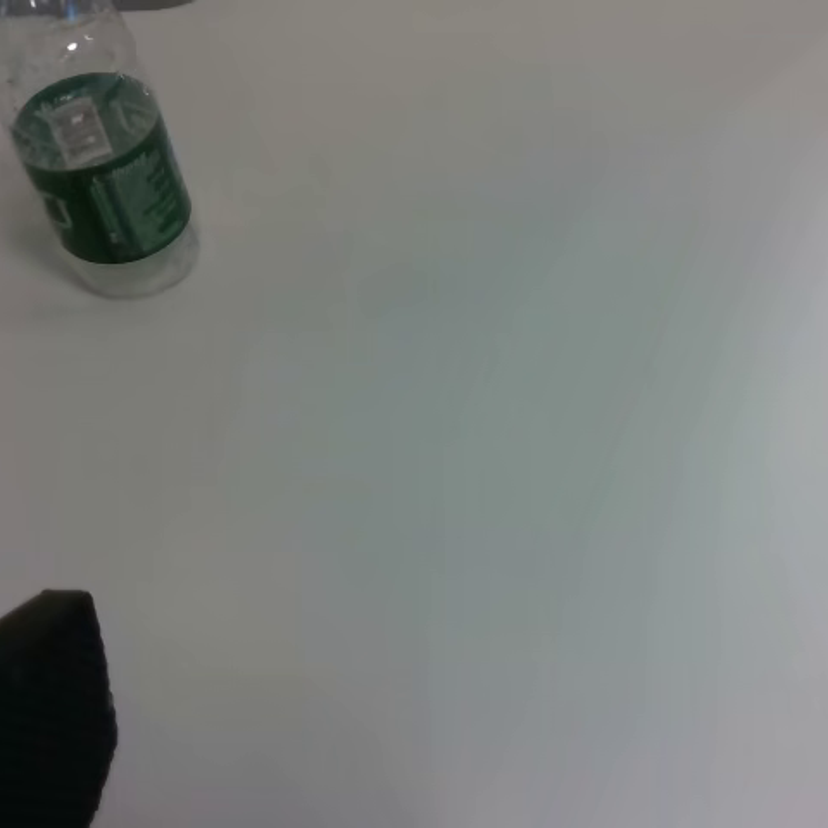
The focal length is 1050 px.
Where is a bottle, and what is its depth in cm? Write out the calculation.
Position in the image: (100, 173)
Endpoints: (21, 163), (160, 109)
Size in pixels = √((160 - 21)² + (163 - 109)²) = 149 px
True size ≈ 5.2 cm
Distance from the camera = focal length × true size / size in pixels = 1050 × 5.2 / 149 = 36.6 cm
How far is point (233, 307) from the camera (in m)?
0.45
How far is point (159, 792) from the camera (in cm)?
32.3
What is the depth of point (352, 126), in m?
0.53
